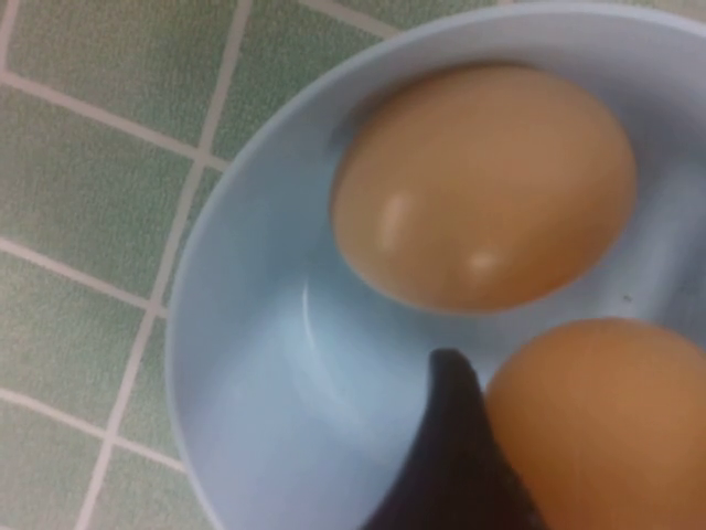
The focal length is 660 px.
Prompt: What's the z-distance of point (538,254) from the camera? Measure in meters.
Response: About 0.111 meters.

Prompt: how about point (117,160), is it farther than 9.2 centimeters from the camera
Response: Yes

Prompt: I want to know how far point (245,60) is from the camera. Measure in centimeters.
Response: Estimated at 14.4 centimeters.

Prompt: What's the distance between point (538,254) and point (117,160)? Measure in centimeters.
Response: Straight line: 9.8 centimeters.

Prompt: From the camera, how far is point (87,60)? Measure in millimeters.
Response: About 149 millimeters from the camera.

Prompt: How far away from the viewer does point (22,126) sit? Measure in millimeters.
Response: I'd estimate 155 millimeters.

